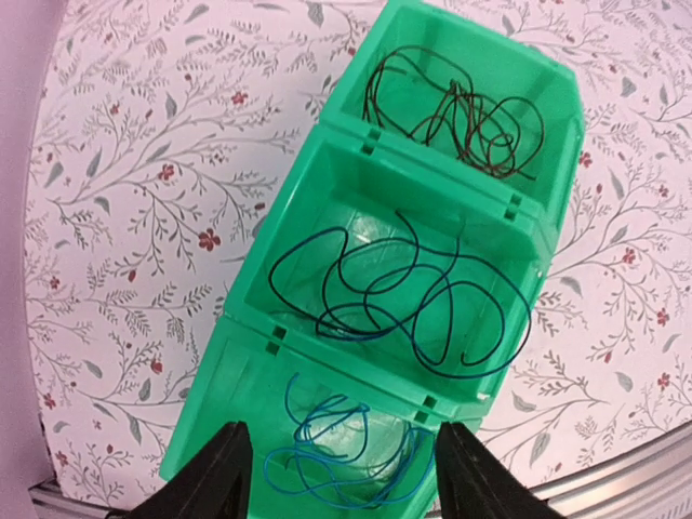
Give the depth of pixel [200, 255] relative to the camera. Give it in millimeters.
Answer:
I'd say 280 mm.
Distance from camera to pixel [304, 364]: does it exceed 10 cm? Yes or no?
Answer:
Yes.
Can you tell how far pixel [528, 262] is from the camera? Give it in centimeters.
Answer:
22.3 cm from the camera.
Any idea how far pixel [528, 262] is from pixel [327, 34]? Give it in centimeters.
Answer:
They're about 25.9 cm apart.
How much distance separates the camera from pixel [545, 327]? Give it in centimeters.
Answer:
The depth is 26.0 cm.
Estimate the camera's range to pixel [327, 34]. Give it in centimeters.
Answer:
It's about 29.8 cm away.
